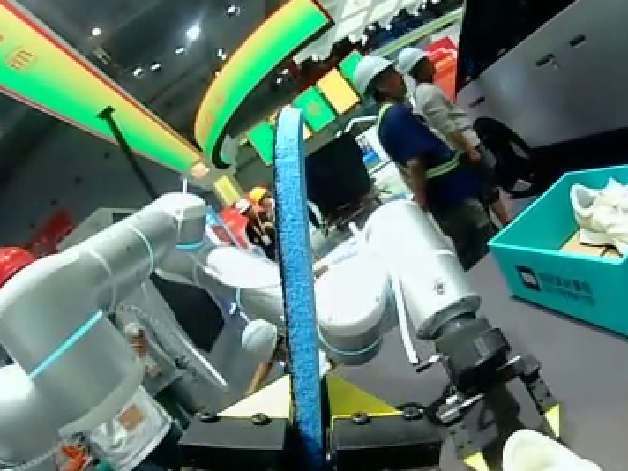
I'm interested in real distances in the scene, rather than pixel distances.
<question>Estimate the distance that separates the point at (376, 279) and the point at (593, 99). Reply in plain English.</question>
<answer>Straight-line distance, the point at (376, 279) to the point at (593, 99): 229.0 cm.</answer>
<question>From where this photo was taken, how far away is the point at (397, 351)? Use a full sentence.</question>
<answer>The point at (397, 351) has a depth from the camera of 86.7 cm.</answer>
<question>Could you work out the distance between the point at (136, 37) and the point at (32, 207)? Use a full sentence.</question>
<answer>The direct distance between the point at (136, 37) and the point at (32, 207) works out to 396.9 cm.</answer>
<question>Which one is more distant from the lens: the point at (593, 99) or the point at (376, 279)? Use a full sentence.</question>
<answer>Of the pair the point at (593, 99) and the point at (376, 279), the one farther out is the point at (593, 99).</answer>
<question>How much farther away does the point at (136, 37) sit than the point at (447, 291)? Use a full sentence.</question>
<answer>Taking the point at (447, 291) as the reference, the point at (136, 37) is farther away by 491.6 cm.</answer>
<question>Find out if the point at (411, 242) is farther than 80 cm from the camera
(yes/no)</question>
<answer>no</answer>
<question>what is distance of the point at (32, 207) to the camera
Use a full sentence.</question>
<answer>The point at (32, 207) sits 604.7 cm from the camera.</answer>
